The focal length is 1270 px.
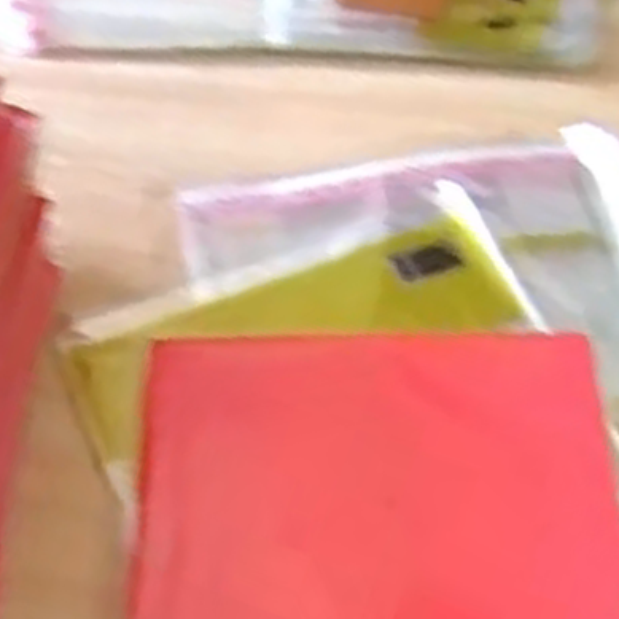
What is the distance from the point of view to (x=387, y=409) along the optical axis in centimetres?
58.0

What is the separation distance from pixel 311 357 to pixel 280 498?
0.229 feet

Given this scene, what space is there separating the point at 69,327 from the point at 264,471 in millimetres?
124

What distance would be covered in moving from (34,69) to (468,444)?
306 mm

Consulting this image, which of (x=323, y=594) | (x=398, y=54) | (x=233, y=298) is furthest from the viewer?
(x=398, y=54)

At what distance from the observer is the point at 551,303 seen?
62.8 centimetres

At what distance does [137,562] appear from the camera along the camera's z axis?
1.765 feet

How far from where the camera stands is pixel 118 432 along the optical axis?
570 mm

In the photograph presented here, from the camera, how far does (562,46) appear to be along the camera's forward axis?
2.423ft

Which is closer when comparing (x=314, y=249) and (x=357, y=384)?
(x=357, y=384)

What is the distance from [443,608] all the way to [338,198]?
22.7 cm

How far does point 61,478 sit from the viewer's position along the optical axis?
55.7cm

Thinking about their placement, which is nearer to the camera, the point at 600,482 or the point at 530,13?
the point at 600,482

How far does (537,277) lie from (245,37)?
0.731ft

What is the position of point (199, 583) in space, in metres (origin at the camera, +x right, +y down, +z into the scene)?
(-0.047, 0.117, 0.538)

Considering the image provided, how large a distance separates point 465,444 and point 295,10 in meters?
0.296

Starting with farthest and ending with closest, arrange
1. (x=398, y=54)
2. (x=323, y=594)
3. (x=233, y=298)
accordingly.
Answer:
(x=398, y=54) → (x=233, y=298) → (x=323, y=594)

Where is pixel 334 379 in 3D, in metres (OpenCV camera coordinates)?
(0.012, 0.032, 0.586)

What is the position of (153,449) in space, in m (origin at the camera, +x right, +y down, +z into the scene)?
(-0.070, 0.063, 0.565)

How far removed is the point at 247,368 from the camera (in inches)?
23.05

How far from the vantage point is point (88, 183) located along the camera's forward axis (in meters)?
0.651

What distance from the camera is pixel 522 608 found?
53.8 cm

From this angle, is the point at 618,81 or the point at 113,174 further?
the point at 618,81
